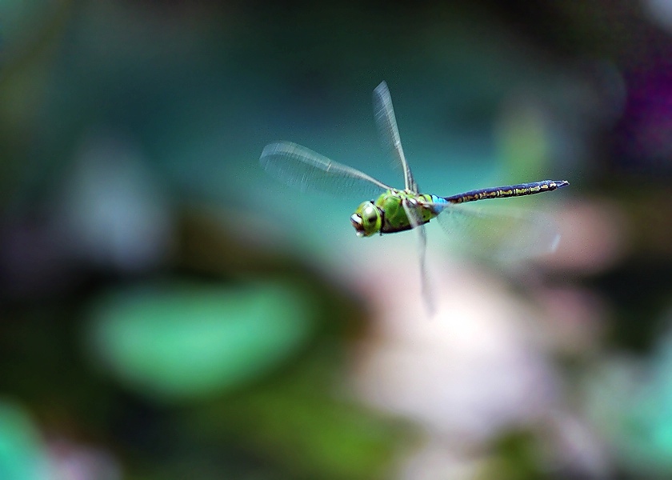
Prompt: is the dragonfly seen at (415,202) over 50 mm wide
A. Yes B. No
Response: A

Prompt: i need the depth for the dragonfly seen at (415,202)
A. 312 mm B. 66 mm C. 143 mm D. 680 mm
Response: A

